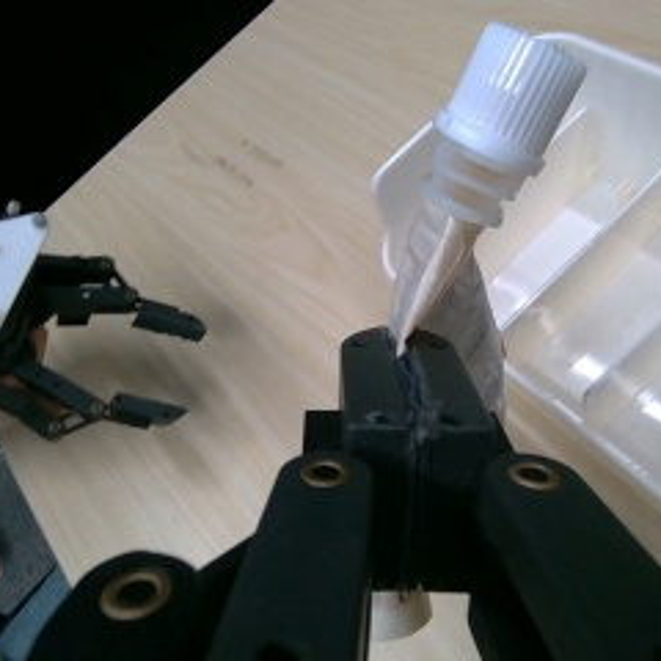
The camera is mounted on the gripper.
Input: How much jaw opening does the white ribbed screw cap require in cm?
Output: 1.5
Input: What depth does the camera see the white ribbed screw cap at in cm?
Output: 8.6
